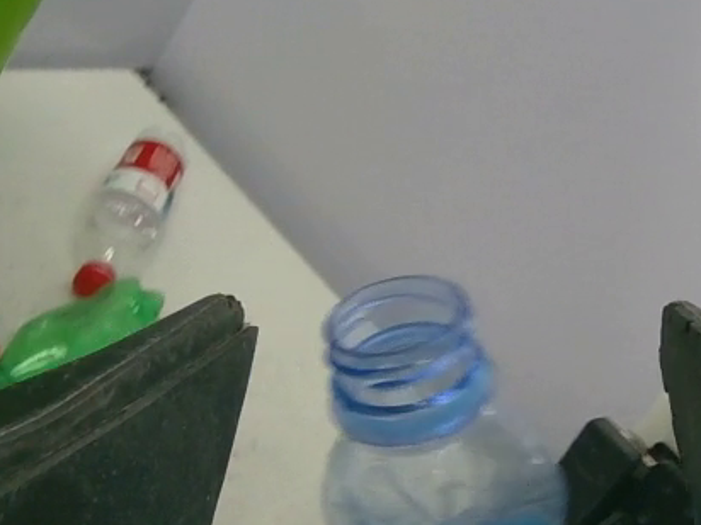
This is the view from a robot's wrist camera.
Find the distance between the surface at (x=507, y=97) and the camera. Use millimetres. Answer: 787 millimetres
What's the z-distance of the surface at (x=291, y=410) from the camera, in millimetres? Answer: 729 millimetres
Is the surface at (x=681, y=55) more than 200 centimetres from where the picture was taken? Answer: no
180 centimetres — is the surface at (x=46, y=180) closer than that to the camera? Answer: yes
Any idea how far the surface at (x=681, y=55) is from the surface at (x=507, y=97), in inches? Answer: 7.4 inches
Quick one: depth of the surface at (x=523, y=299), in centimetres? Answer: 83.6 centimetres
